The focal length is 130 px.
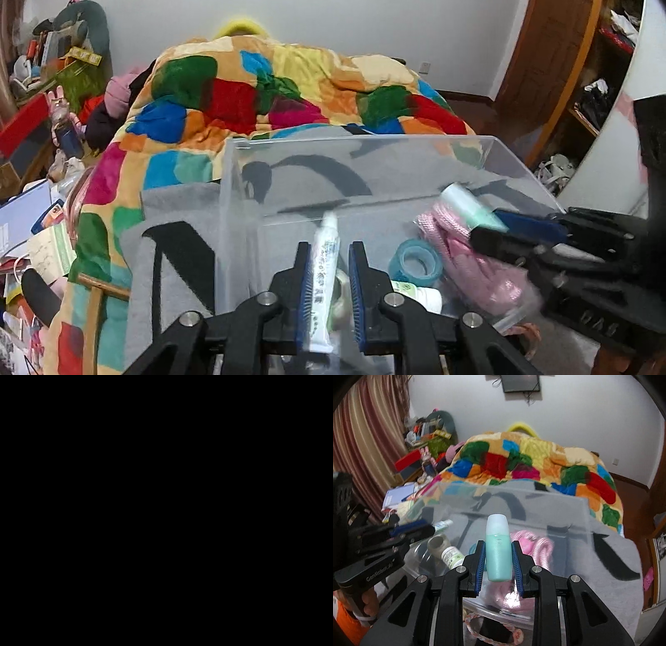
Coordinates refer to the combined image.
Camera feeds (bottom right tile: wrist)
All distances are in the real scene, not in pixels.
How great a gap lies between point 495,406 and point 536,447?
3.462 ft

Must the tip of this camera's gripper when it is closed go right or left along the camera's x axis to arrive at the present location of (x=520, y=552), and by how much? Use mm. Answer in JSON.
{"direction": "right", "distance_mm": 19}

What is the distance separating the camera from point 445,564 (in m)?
0.184

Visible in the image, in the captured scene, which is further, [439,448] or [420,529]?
[439,448]

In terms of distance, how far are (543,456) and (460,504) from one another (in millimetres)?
576

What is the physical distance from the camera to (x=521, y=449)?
24.91 inches

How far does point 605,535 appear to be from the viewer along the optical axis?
18.1 centimetres

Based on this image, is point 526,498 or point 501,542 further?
point 526,498

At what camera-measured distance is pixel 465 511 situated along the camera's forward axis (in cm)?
25.8

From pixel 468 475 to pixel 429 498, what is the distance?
39.7 centimetres

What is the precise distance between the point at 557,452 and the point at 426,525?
26.99 inches

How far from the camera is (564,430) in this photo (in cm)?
110.3

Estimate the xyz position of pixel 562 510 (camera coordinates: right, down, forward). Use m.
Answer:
(0.098, -0.005, 0.171)

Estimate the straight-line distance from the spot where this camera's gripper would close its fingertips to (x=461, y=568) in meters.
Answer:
0.057

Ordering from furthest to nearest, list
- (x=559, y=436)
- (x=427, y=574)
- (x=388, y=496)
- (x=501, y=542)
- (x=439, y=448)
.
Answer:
(x=439, y=448), (x=559, y=436), (x=388, y=496), (x=427, y=574), (x=501, y=542)

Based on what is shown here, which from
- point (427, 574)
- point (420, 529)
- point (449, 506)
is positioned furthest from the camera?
point (449, 506)

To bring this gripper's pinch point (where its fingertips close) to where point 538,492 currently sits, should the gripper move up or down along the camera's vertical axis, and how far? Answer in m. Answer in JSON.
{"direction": "up", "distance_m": 0.065}

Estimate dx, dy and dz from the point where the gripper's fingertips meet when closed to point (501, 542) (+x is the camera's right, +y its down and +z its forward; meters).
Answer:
(0.003, -0.010, -0.012)

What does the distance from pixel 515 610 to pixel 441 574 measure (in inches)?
4.91

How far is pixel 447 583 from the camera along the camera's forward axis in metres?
0.062

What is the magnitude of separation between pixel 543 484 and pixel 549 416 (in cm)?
126.2

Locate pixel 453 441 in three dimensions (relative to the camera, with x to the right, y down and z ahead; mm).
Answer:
(-591, -1004, 1533)

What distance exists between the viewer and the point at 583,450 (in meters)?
0.548

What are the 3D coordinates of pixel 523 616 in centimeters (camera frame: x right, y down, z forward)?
(3.3, 12.3, 11.6)

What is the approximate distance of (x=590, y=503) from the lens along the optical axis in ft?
1.170

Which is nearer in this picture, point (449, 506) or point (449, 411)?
point (449, 506)

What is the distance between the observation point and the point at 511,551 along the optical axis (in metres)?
0.114
